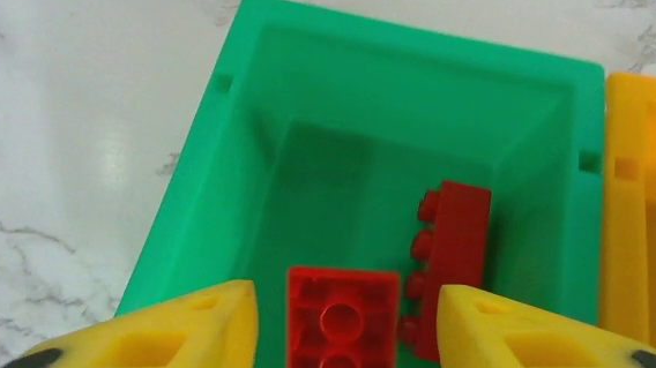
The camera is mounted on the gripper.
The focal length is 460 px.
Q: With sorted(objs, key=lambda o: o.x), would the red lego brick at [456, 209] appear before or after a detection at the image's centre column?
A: after
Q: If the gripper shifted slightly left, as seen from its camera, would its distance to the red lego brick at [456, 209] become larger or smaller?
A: larger
